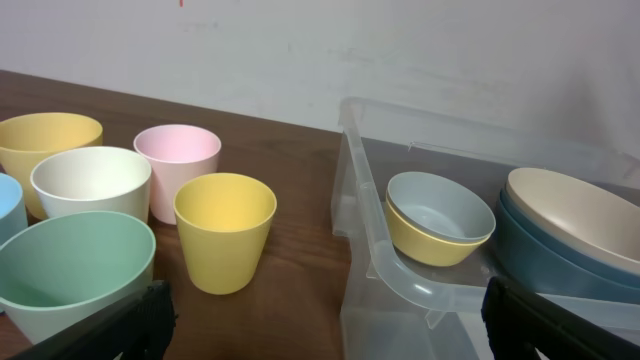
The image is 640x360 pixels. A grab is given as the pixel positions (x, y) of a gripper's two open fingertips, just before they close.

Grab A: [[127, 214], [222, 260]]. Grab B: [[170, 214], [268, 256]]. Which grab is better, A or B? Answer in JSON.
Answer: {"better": "B", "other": "finger_hits_object"}

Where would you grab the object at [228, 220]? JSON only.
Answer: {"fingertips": [[166, 225], [279, 226]]}

